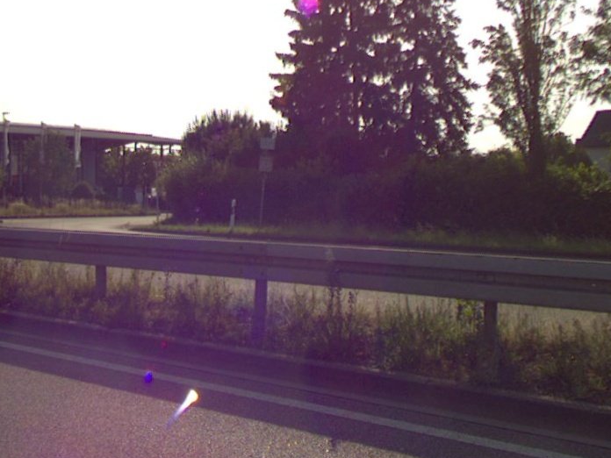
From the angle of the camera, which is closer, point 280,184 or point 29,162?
point 280,184

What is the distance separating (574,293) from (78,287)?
4855mm

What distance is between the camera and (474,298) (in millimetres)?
6208

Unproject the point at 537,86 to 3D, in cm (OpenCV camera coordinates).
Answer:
(784, -478, 3088)

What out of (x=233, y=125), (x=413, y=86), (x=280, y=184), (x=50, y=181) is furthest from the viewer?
(x=50, y=181)

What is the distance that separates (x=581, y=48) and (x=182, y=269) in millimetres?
23239

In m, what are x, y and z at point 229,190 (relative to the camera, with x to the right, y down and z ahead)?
(-3.34, -1.64, 38.00)

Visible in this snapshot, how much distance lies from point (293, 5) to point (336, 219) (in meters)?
14.2

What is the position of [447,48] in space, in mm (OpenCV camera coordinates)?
(6820, -8581, 43382)

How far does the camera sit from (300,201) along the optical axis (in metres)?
35.9

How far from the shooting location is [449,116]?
4479 centimetres

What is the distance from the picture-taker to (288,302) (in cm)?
1042

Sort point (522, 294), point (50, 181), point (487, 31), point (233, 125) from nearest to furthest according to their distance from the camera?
1. point (522, 294)
2. point (487, 31)
3. point (233, 125)
4. point (50, 181)

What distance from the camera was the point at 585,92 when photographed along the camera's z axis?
1163 inches

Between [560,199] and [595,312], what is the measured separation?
24720mm

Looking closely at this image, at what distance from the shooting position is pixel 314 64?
44362mm

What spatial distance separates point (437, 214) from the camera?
106 feet

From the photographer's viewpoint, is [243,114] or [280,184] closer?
[280,184]

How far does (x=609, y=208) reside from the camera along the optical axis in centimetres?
2875

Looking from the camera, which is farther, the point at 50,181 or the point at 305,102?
the point at 50,181

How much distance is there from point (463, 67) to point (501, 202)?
17.1 m

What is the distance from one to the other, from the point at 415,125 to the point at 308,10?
25.8ft

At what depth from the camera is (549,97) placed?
102 feet
